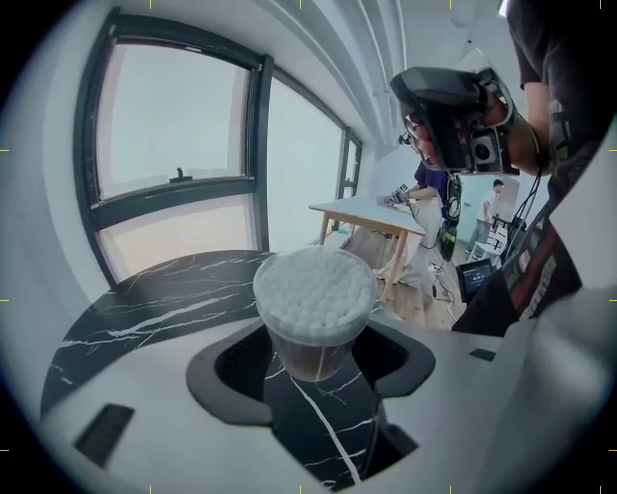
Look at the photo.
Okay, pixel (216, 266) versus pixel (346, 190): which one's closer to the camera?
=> pixel (216, 266)
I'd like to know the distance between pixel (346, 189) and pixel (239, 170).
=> 7 feet
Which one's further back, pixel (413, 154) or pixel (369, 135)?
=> pixel (413, 154)
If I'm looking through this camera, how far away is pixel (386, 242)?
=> 8 feet
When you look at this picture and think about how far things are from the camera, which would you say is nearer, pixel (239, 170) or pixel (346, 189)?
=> pixel (239, 170)
